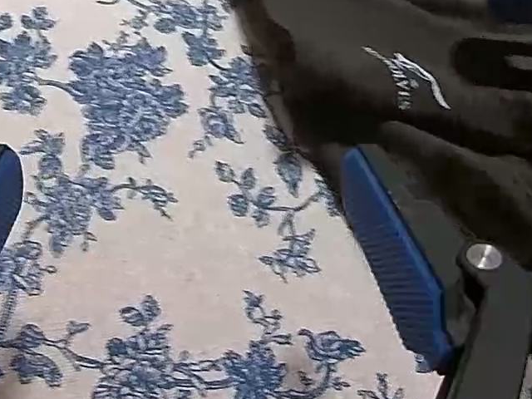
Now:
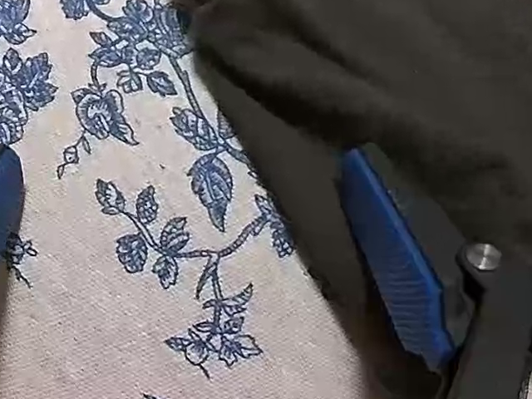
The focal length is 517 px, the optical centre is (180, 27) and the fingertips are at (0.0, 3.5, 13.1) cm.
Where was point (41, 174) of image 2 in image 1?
[176, 156]
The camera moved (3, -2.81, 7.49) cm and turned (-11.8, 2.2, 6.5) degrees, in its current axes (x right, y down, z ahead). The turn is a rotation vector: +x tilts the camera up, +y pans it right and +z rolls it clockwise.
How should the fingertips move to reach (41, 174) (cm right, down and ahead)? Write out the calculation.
Same point in image 1: (176, 156)
Lens distortion: significant, but it mostly cancels in the depth
Corrected for the turn = (176, 156) rotated by (11.8, -2.2, -6.5) degrees = (165, 48)
Shift in y = 48 - 174 = -126 px
Pixels from centre = 48 - 27 = 21 px
Depth = (focal length · move down - pixels from centre · move ahead) / shift = (517 · (-2.81) - 21 · 7.49) / (-126) = (-1452.77 - 157.29) / (-126) = -1610.06 / (-126) = 12.8 cm
Right of the camera ≈ -3.6 cm
Down from the camera ≈ 3.8 cm
Offset = (right, down, depth) - fingertips = (-3.6, 3.8, 12.8) - (0.0, 3.5, 13.1) = (-3.6, 0.3, -0.3) cm
Between the fingers? maybe
